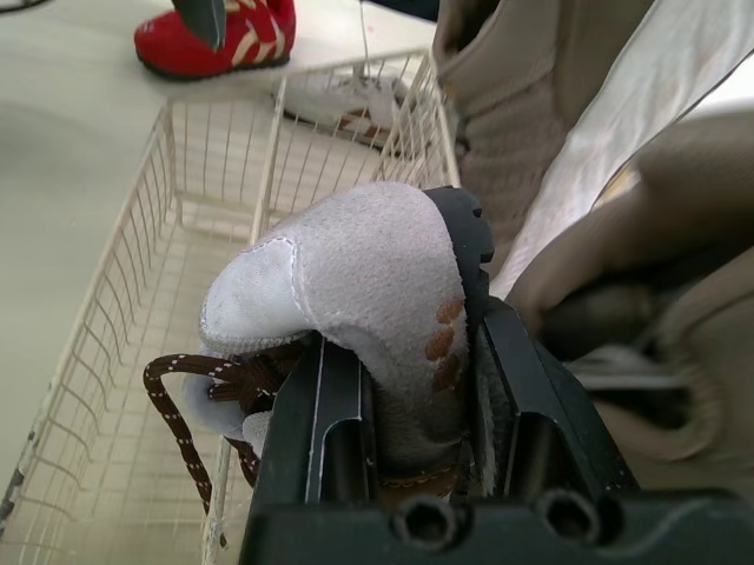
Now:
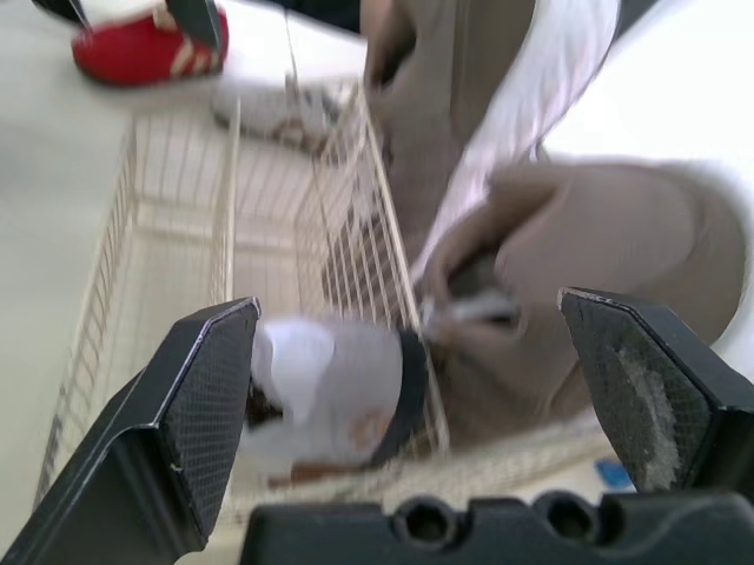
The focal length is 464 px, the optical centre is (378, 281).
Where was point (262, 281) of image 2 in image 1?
hidden
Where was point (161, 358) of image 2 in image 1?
on the gripper
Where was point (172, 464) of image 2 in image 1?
on the gripper
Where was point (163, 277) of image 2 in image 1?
[199, 283]
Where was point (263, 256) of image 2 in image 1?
hidden
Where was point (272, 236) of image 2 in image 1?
hidden
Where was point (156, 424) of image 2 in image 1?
on the gripper
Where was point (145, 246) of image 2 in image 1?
[184, 248]
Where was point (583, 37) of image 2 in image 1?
out of view
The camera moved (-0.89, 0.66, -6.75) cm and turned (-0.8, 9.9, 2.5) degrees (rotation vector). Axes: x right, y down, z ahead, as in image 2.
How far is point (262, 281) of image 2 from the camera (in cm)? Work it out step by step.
Same point in image 1: hidden, so can't triangulate
Depth by eye ≈ 40.2 cm
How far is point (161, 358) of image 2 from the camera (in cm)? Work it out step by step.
Same point in image 1: it moves with the camera, so can't triangulate
Depth by eye ≈ 7.0 cm
